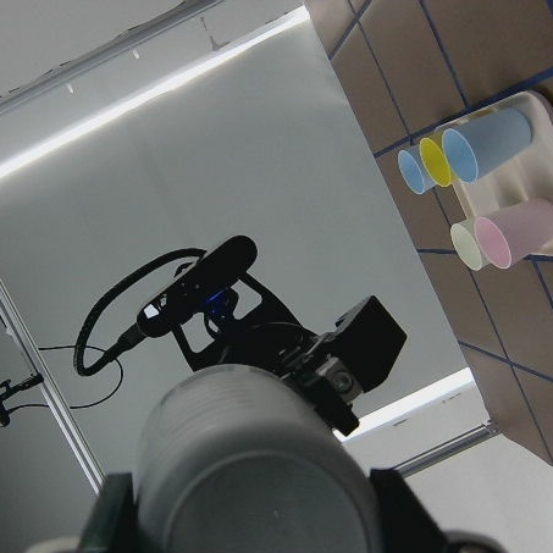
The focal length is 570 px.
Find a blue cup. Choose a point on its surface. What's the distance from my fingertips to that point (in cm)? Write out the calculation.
Where the fingertips would meet: at (250, 497), depth ≈ 16.0 cm
Blue cup: at (479, 145), depth ≈ 69.9 cm
Forward = object depth − fingertip depth = 69.9 − 16.0 = 53.9 cm
Right of the fingertips ≈ 32.1 cm
Down from the fingertips ≈ -23.9 cm
Distance = √(forward² + right² + down²) = √(53.9² + 32.1² + (-23.9)²) = 67.1 cm
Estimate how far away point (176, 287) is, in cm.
35.0
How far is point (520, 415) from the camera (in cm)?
117.8
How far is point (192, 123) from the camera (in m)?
2.540
